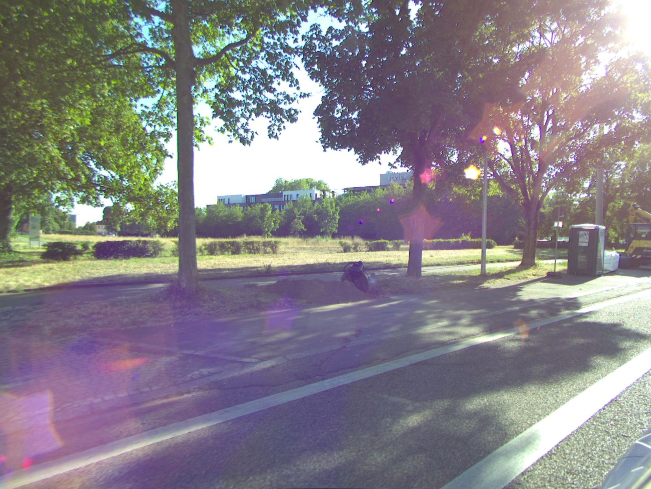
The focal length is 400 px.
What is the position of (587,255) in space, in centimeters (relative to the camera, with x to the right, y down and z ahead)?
(1205, 49, 1865)

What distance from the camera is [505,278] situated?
15.2m

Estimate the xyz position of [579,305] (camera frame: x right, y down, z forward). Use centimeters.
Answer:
(631, 145, 1011)

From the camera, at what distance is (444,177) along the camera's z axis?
18.9 m

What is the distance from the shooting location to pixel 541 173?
60.2ft

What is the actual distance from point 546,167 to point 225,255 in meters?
15.0

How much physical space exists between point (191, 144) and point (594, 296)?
37.8 ft

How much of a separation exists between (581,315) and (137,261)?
13.8m

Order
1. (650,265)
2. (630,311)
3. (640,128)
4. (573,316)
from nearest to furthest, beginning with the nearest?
(573,316), (630,311), (640,128), (650,265)

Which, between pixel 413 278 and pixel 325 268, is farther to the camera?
pixel 325 268

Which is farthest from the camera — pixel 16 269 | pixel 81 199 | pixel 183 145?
pixel 81 199

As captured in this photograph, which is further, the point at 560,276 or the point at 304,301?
the point at 560,276

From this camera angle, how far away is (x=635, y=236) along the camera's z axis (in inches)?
949

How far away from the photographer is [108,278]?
11011 millimetres

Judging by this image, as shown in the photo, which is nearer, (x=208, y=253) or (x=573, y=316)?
(x=573, y=316)

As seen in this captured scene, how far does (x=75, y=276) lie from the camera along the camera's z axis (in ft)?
35.7

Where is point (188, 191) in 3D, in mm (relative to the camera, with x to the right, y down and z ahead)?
(-2759, -1018, 8077)

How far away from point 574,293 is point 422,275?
175 inches

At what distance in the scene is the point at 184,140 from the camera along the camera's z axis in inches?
311

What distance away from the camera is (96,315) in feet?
22.6

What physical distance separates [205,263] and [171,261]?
1.55 m

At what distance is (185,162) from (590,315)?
903cm

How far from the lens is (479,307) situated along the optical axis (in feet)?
29.8
